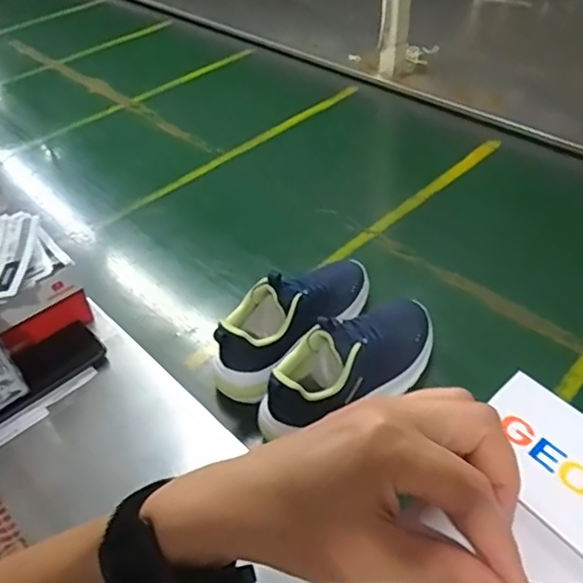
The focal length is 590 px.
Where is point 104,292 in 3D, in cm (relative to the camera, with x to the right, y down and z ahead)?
(-27.3, 0.1, 86.1)

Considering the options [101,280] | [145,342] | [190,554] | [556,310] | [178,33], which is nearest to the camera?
[190,554]

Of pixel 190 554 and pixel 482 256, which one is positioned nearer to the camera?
pixel 190 554

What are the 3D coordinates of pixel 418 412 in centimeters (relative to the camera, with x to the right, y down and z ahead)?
(5.5, 5.3, 25.6)

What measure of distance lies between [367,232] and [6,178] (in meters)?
0.66

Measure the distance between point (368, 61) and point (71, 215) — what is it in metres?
0.74

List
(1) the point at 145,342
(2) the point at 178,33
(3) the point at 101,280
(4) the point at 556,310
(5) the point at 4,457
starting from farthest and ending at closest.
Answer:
(2) the point at 178,33 → (4) the point at 556,310 → (3) the point at 101,280 → (1) the point at 145,342 → (5) the point at 4,457

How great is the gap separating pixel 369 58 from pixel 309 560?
123.8cm

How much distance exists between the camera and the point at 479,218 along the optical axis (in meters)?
1.10

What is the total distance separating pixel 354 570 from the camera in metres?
0.24

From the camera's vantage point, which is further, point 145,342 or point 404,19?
point 404,19

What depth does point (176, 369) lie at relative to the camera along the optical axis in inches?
29.07

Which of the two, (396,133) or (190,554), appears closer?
(190,554)

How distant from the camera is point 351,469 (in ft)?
0.78

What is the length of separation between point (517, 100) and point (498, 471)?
1032 millimetres

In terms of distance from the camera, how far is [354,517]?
23.7cm

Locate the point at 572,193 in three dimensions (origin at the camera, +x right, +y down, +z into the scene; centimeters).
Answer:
(51.4, -17.9, 106.1)

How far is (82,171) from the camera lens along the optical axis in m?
1.10

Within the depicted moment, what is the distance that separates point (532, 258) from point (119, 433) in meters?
0.81

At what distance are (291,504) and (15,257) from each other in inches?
21.91

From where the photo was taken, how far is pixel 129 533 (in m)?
0.27

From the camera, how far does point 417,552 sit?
239 mm

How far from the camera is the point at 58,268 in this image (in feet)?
2.28
